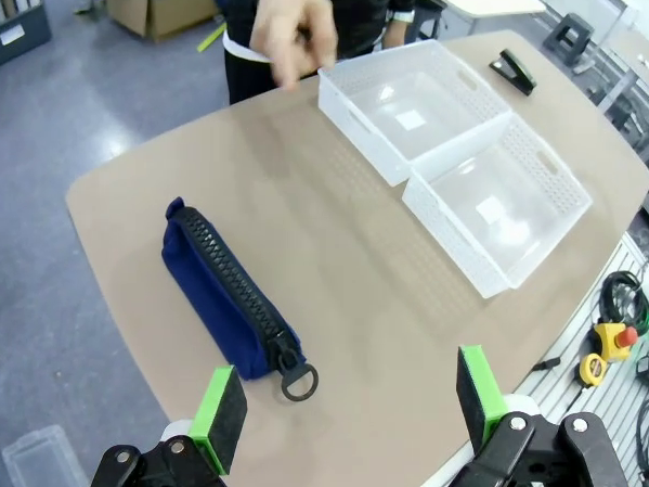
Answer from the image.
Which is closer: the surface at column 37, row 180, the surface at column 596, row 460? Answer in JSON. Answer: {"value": "surface at column 596, row 460"}
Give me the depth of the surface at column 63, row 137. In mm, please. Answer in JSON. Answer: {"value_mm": 1578}
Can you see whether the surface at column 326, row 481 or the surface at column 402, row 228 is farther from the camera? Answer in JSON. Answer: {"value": "surface at column 402, row 228"}
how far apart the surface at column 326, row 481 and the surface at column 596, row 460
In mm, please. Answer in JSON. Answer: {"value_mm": 386}
